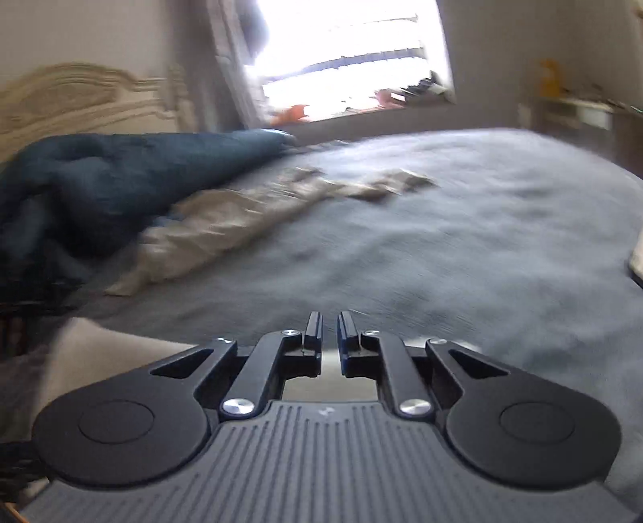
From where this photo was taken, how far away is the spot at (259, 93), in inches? 81.8 inches.
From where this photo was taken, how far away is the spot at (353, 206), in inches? 22.7 inches.
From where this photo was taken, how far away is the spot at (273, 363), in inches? 3.1 inches.
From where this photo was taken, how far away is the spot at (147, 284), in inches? 19.4 inches.
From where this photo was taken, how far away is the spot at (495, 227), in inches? 15.2 inches.
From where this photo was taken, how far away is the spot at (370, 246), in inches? 16.6 inches.
